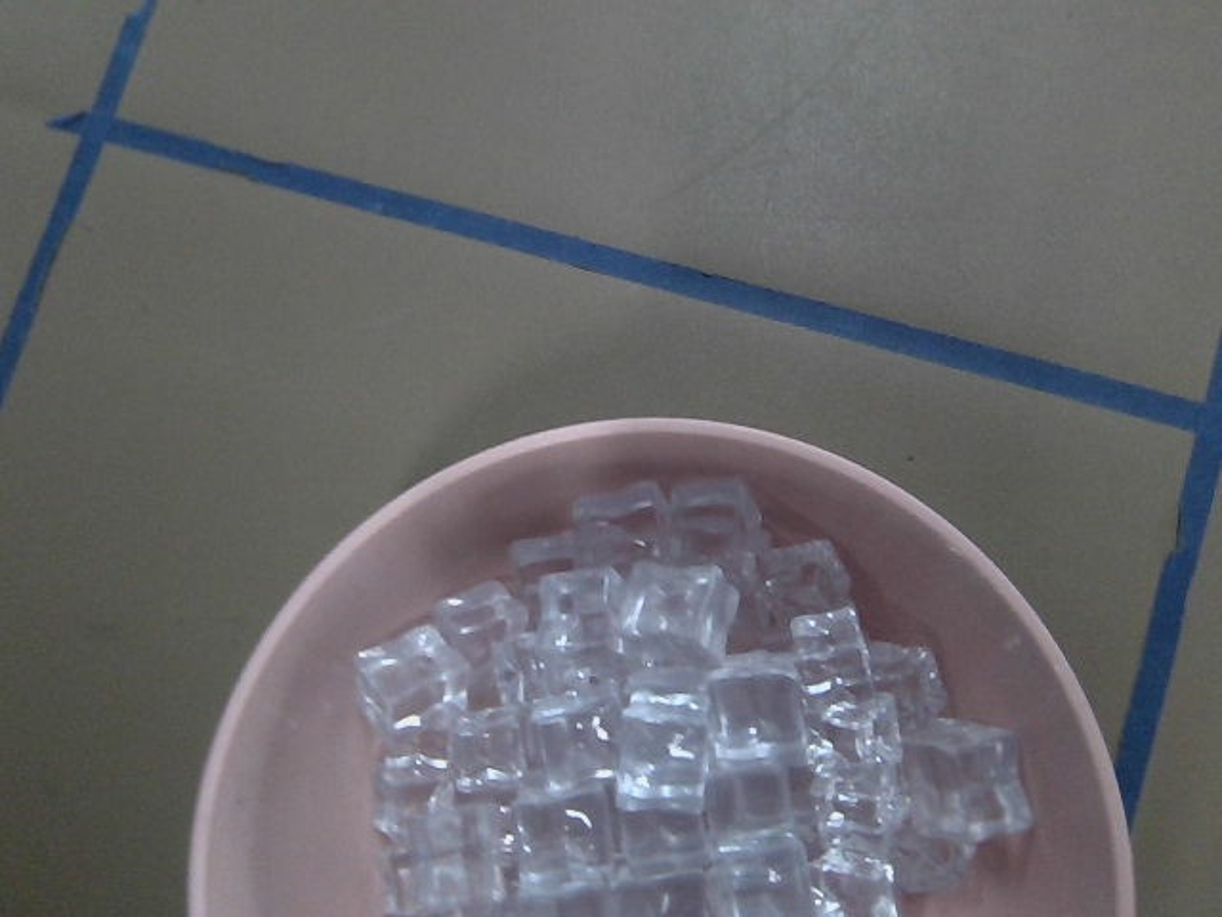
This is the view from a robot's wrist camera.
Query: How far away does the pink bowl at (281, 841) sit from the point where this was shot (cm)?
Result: Depth: 22.1 centimeters.
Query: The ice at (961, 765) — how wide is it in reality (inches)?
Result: About 1.0 inches across.
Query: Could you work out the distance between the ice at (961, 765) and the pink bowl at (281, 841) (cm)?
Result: My estimate is 17.1 centimeters.
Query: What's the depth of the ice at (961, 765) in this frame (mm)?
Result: I'd say 220 millimeters.
